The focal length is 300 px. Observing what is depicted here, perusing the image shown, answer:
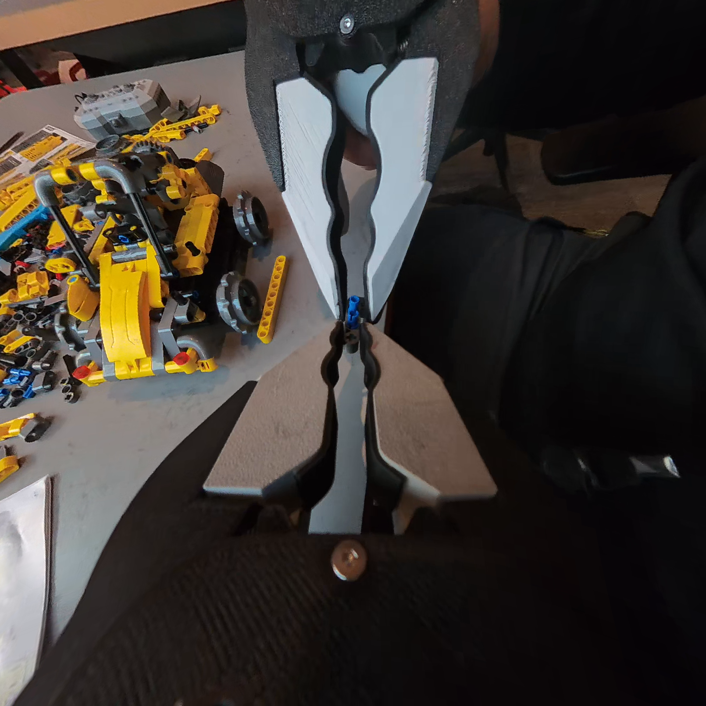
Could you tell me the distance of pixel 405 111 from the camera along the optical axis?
0.115 meters

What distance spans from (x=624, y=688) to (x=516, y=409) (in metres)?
0.159

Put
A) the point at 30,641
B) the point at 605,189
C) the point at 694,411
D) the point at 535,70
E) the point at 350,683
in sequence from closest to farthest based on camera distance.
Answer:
the point at 350,683, the point at 694,411, the point at 30,641, the point at 535,70, the point at 605,189

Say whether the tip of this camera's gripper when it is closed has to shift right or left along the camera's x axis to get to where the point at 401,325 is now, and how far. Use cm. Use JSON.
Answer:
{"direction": "right", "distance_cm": 3.7}

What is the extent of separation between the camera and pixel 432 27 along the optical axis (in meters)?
0.106

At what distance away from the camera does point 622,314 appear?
15.2 cm

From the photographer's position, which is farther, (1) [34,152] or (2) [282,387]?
(1) [34,152]

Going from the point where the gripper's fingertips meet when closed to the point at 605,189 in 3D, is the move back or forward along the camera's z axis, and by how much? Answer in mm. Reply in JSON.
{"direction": "forward", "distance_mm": 907}

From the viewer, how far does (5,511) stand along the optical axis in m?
0.174

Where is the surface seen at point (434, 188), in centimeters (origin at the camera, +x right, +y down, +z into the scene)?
(33.6, -67.8, 122.3)

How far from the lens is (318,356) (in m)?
0.106

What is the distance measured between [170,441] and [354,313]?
137mm

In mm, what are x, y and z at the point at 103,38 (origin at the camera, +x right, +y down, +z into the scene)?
(-404, -511, 481)

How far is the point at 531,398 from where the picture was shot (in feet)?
0.579

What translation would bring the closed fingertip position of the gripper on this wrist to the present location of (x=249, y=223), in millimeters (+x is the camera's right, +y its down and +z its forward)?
(-75, -80, 65)

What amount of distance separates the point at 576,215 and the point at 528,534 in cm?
133.1

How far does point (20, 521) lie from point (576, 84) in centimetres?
46.5

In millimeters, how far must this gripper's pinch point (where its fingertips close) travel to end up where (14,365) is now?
265

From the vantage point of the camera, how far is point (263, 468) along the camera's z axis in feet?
0.225

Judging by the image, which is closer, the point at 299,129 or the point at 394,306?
the point at 299,129

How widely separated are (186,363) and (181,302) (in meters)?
0.036

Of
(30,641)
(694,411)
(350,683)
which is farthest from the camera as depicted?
(30,641)

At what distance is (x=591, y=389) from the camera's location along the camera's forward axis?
5.91 inches

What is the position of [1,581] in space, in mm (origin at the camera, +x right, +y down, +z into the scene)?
(-186, 120, 156)

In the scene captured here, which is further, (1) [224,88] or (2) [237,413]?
(1) [224,88]

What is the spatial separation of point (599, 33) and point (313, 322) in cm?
26.7

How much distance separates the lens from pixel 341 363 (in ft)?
0.604
